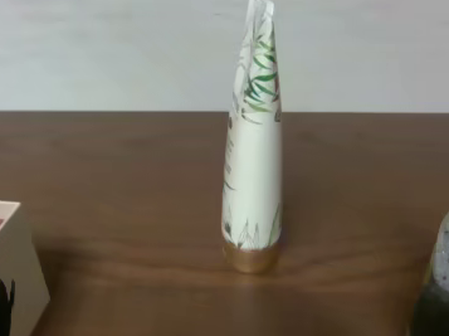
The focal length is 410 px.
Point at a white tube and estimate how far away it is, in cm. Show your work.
Position in the image: (253, 143)
Opposite edges: (228, 130), (281, 130)
Apparent span = 281 - 228 = 53 px
Actual span ≈ 3.6 cm
Depth = focal length · actual span / apparent span = 410 · 3.6 / 53 = 27.8 cm
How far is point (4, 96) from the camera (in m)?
0.63
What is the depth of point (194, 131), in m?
0.56
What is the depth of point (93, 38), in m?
0.57
